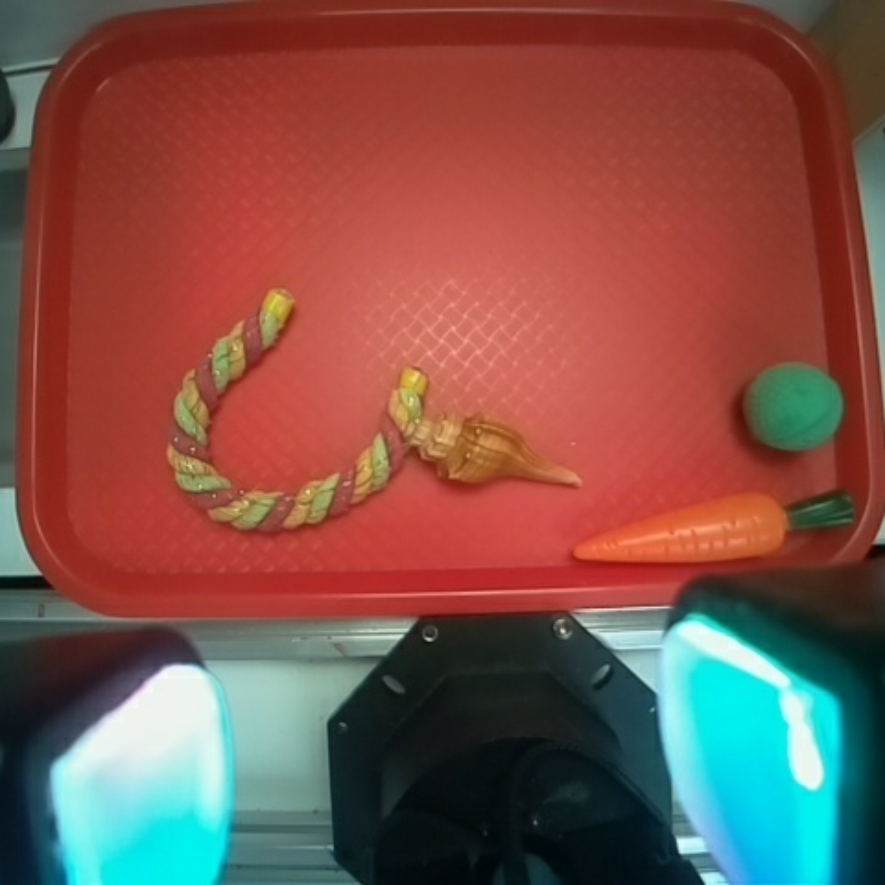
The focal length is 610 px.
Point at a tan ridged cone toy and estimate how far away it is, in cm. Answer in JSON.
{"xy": [487, 456], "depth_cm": 28.6}
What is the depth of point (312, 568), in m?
0.297
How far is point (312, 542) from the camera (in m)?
0.298
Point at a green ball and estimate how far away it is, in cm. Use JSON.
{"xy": [791, 408], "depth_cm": 28.1}
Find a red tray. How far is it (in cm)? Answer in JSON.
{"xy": [443, 185], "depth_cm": 31.7}
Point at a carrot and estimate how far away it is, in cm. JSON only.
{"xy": [699, 531], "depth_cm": 27.7}
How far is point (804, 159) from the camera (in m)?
0.316
